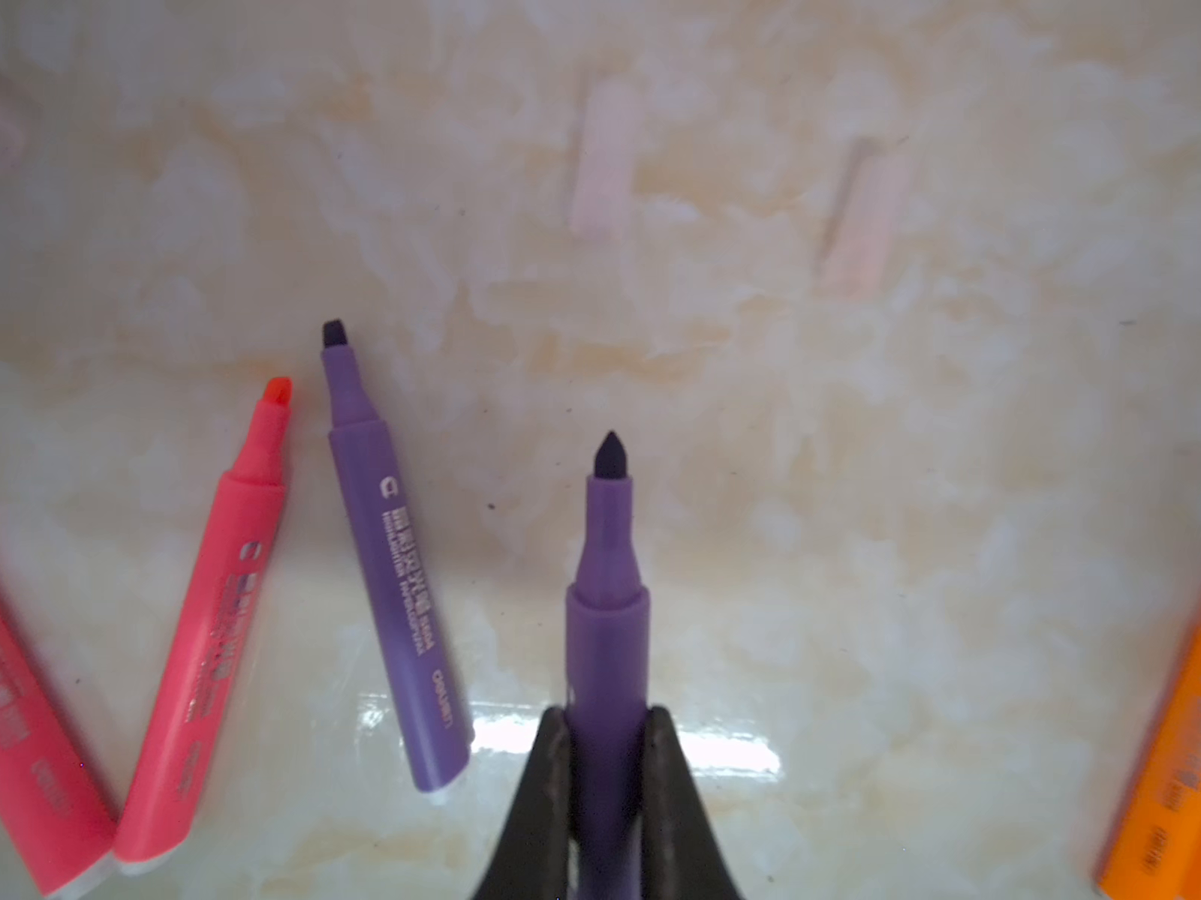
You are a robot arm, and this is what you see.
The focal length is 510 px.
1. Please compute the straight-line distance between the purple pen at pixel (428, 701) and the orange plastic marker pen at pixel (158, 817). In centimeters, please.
approx. 7.1 cm
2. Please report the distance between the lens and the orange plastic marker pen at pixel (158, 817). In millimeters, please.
approx. 128 mm
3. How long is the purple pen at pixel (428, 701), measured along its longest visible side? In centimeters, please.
approx. 11.9 cm
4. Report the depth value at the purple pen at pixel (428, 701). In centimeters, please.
approx. 13.5 cm
